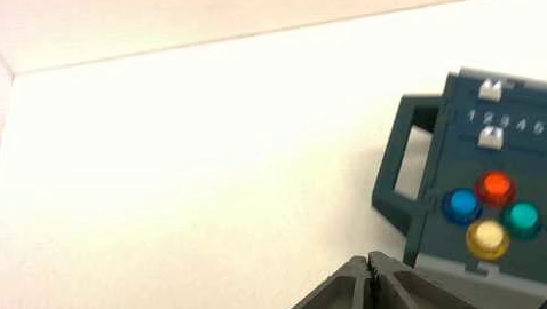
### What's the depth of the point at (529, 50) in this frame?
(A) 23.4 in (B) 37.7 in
A

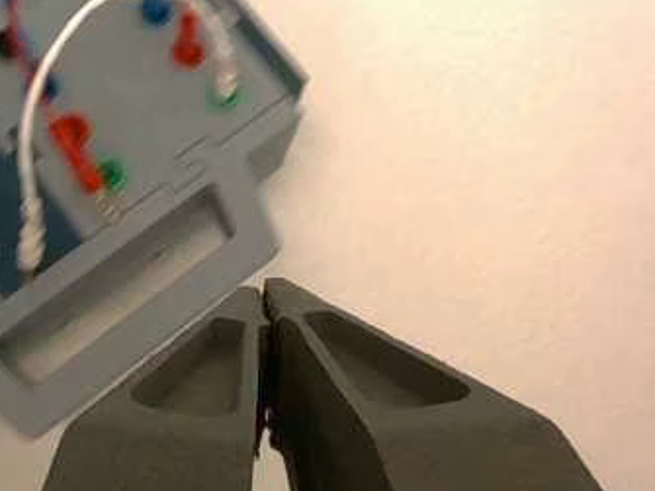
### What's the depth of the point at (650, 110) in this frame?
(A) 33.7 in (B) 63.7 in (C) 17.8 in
C

